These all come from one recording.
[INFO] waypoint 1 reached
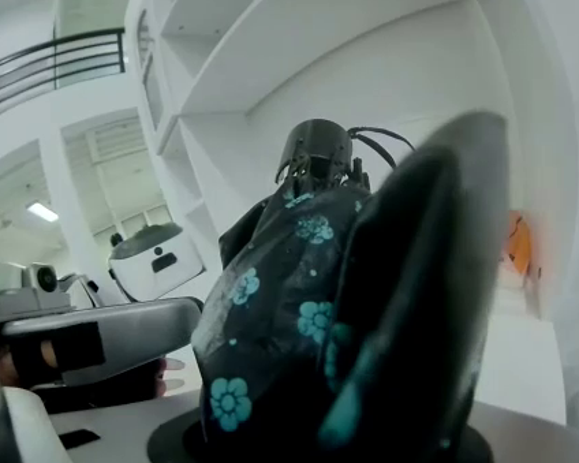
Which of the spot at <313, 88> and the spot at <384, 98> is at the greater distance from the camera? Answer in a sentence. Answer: The spot at <313, 88> sits farther back.
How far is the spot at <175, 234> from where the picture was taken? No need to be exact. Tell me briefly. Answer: About 137 centimeters.
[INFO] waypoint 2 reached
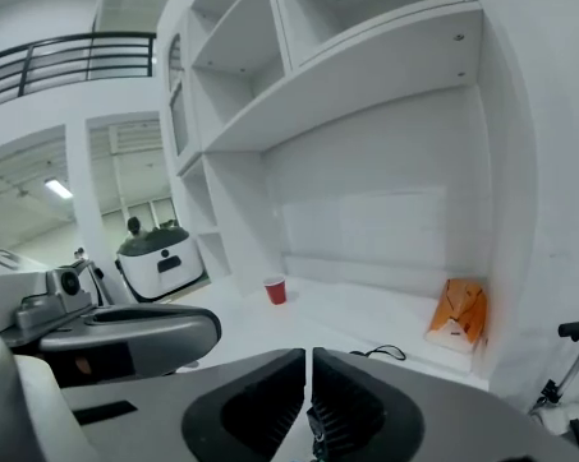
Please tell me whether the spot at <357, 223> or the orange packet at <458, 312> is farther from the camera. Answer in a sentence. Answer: The spot at <357, 223> is more distant.
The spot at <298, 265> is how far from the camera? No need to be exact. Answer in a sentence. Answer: The spot at <298, 265> sits about 79 centimeters away.
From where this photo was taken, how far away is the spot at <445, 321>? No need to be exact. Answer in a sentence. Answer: I'd say 26 centimeters.
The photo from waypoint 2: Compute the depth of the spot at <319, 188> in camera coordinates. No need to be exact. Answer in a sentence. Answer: The camera is 64 centimeters from the spot at <319, 188>.
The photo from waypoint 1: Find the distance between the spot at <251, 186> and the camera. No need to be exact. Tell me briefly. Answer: 74 centimeters or so.
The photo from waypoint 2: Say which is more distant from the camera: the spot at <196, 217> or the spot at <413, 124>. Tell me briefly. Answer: Farther: the spot at <196, 217>
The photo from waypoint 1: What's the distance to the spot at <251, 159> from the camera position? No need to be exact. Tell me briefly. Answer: 75 centimeters or so.
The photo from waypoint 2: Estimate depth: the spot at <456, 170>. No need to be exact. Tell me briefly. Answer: Looks like 34 centimeters.
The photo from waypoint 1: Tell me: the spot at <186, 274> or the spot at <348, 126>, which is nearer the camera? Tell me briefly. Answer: The spot at <348, 126>.
